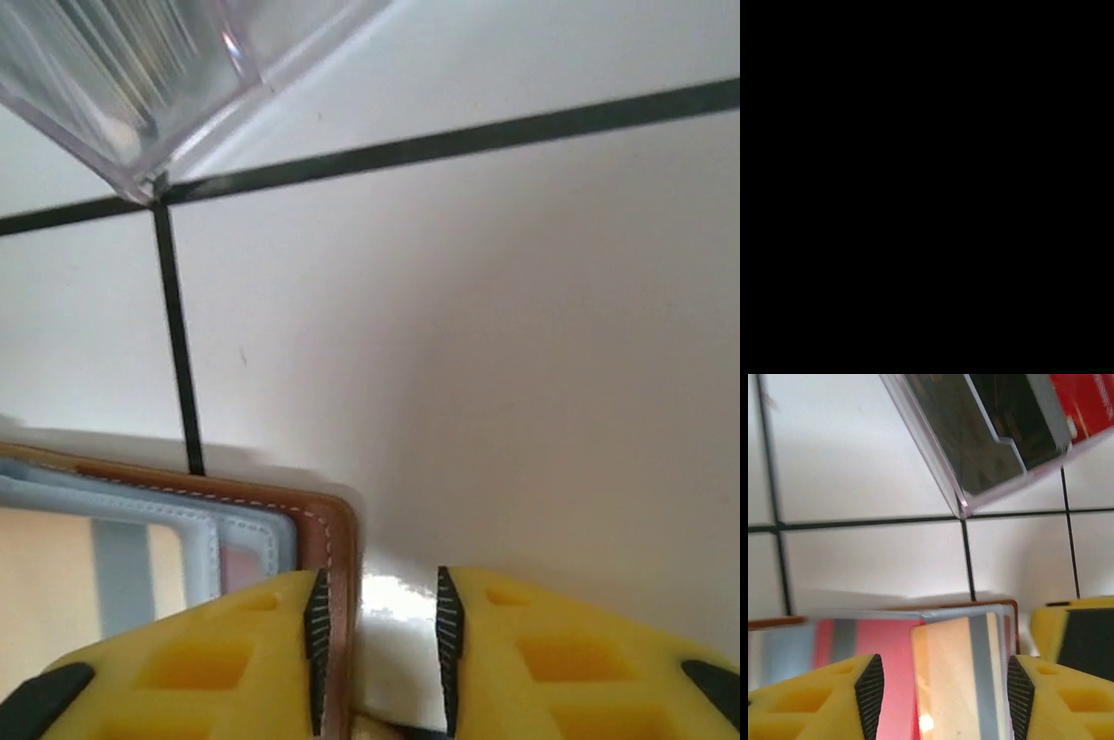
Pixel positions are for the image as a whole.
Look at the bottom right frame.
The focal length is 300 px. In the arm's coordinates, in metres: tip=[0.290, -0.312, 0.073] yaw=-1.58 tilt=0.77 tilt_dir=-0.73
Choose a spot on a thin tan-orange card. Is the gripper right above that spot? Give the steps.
Thin tan-orange card: pixel (954, 680)
Where the gripper would land: (879, 640)
Offset right in the picture ≈ 0.039 m
Offset up in the picture ≈ -0.024 m
Picture right, in the arm's axes = (cos(yaw), sin(yaw)) = (cos(-1.58), sin(-1.58)) = (-0.009, -1.000)
Picture up, in the arm's axes = (-sin(yaw), cos(yaw)) = (1.000, -0.009)
Move = offset right × picture right + offset up × picture up = 0.039 × (-0.009, -1.000) + (-0.024) × (1.000, -0.009) = (-0.024, -0.039) m
Goal = tip + move = (0.290, -0.312) + (-0.024, -0.039) = (0.266, -0.351) m
Distance to move = √((-0.024)² + (-0.039)²) = 0.046 m
Lined up (within 0.02 m)? 0.046 ≥ 0.02, so no
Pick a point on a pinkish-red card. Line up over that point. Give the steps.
Pinkish-red card: pixel (890, 657)
Where the gripper would land: (879, 640)
Offset right in the picture ≈ 0.005 m
Offset up in the picture ≈ -0.009 m
Picture right, in the arm's axes = (cos(yaw), sin(yaw)) = (cos(-1.58), sin(-1.58)) = (-0.009, -1.000)
Picture up, in the arm's axes = (-sin(yaw), cos(yaw)) = (1.000, -0.009)
Move = offset right × picture right + offset up × picture up = 0.005 × (-0.009, -1.000) + (-0.009) × (1.000, -0.009) = (-0.009, -0.005) m
Goal = tip + move = (0.290, -0.312) + (-0.009, -0.005) = (0.281, -0.317) m
Distance to move = √((-0.009)² + (-0.005)²) = 0.010 m
Lined up before moving (within 0.02 m)? 0.010 < 0.02, so yes
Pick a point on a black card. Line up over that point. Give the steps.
Black card: pixel (958, 427)
Where the gripper would land: (879, 640)
Offset right in the picture ≈ 0.033 m
Offset up in the picture ≈ 0.106 m
Picture right, in the arm's axes = (cos(yaw), sin(yaw)) = (cos(-1.58), sin(-1.58)) = (-0.009, -1.000)
Picture up, in the arm's axes = (-sin(yaw), cos(yaw)) = (1.000, -0.009)
Move = offset right × picture right + offset up × picture up = 0.033 × (-0.009, -1.000) + 0.106 × (1.000, -0.009) = (0.106, -0.034) m
Goal = tip + move = (0.290, -0.312) + (0.106, -0.034) = (0.396, -0.346) m
Distance to move = √(0.106² + (-0.034)²) = 0.111 m
Lined up before moving (within 0.02 m)? 0.111 ≥ 0.02, so no
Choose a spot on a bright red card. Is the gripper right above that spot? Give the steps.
Bright red card: pixel (1087, 397)
Where the gripper would land: (879, 640)
Offset right in the picture ≈ 0.090 m
Offset up in the picture ≈ 0.123 m
Picture right, in the arm's axes = (cos(yaw), sin(yaw)) = (cos(-1.58), sin(-1.58)) = (-0.009, -1.000)
Picture up, in the arm's axes = (-sin(yaw), cos(yaw)) = (1.000, -0.009)
Move = offset right × picture right + offset up × picture up = 0.090 × (-0.009, -1.000) + 0.123 × (1.000, -0.009) = (0.122, -0.091) m
Goal = tip + move = (0.290, -0.312) + (0.122, -0.091) = (0.412, -0.403) m
Distance to move = √(0.122² + (-0.091)²) = 0.152 m
Lined up (within 0.02 m)? 0.152 ≥ 0.02, so no
